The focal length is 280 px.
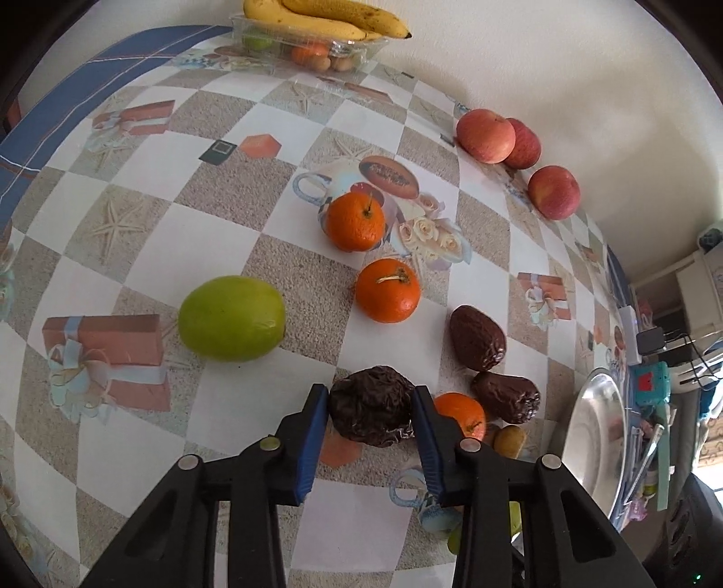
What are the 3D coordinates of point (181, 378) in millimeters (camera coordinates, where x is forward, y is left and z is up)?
(113, 92, -30)

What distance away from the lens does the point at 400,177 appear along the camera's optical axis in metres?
0.21

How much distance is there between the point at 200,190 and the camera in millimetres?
142

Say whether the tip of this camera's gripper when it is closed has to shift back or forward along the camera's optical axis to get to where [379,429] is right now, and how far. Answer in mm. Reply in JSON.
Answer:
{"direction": "back", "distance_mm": 18}

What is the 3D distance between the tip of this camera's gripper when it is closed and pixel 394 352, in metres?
0.04

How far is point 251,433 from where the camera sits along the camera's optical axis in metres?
0.12

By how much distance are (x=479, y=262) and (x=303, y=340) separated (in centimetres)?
15.8

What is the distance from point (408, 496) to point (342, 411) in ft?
0.27

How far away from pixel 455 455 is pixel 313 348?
0.09 m

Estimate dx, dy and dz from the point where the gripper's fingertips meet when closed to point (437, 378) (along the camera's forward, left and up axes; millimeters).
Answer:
(41, -46, -4)

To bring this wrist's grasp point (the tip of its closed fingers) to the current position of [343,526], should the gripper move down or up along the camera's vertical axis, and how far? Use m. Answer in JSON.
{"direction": "down", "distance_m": 0.080}

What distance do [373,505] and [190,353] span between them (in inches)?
5.07

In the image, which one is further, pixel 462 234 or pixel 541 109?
pixel 541 109

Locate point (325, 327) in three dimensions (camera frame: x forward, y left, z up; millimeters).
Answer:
(152, 22, -5)

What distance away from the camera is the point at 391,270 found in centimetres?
14.4

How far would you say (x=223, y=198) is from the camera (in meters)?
0.15

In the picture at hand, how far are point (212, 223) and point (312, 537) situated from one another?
0.19 meters

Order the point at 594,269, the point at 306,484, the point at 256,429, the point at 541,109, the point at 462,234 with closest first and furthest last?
the point at 306,484 < the point at 256,429 < the point at 462,234 < the point at 541,109 < the point at 594,269

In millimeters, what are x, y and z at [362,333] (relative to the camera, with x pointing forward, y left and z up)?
(160, 2, -9)

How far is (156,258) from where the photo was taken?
4.80 inches

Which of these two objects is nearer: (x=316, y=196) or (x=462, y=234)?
(x=316, y=196)

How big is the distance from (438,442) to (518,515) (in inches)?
4.90

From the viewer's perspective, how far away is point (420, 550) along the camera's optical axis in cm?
13.1

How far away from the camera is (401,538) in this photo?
0.13 m

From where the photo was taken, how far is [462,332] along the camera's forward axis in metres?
0.17

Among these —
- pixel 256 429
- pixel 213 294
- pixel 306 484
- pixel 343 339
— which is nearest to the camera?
pixel 306 484
